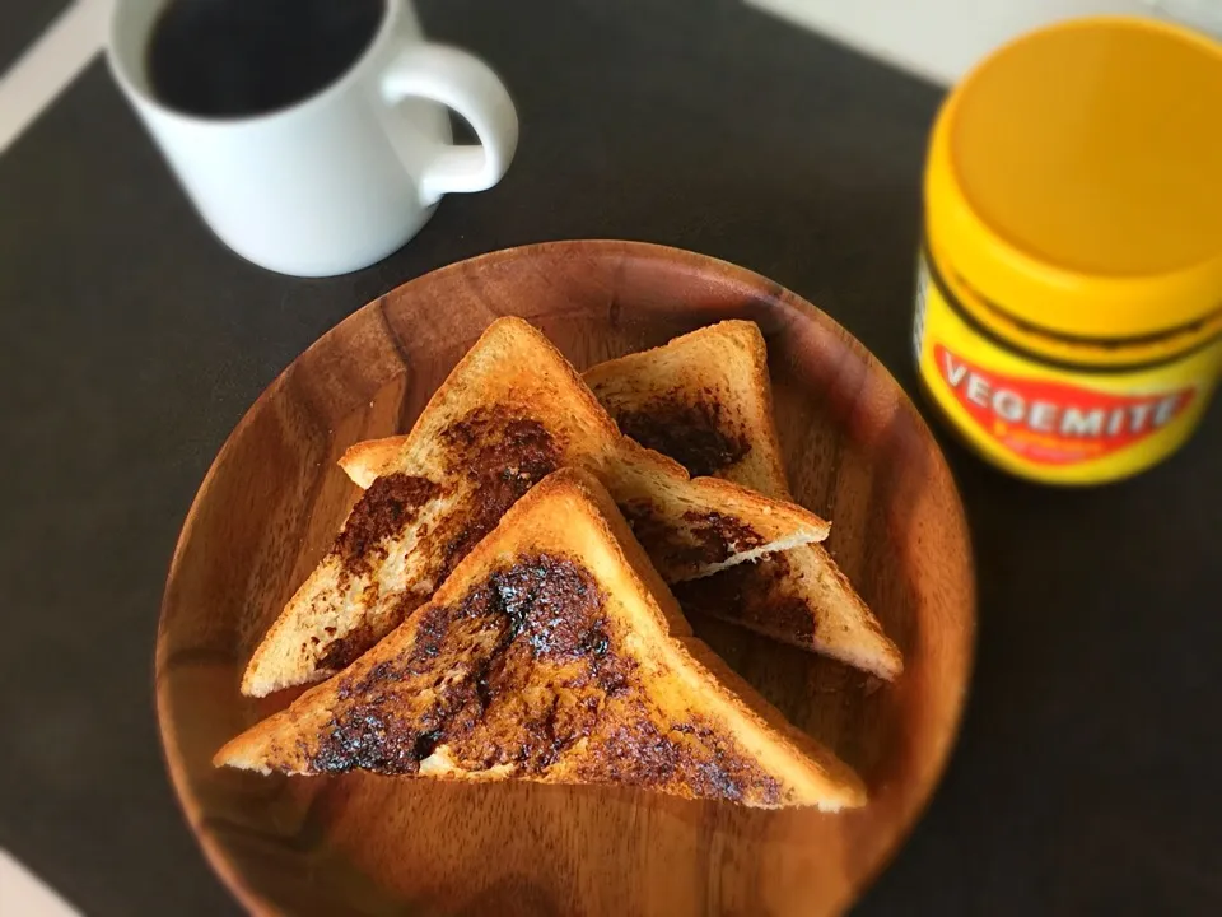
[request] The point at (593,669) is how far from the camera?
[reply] About 46.5cm
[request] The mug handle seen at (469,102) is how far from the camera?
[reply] About 48.8cm
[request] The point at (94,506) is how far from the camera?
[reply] About 54.6cm
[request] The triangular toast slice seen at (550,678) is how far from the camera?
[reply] About 46.8cm
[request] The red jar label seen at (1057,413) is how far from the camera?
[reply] About 43.3cm
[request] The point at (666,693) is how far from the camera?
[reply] About 45.7cm
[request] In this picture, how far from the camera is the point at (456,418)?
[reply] About 50.0cm
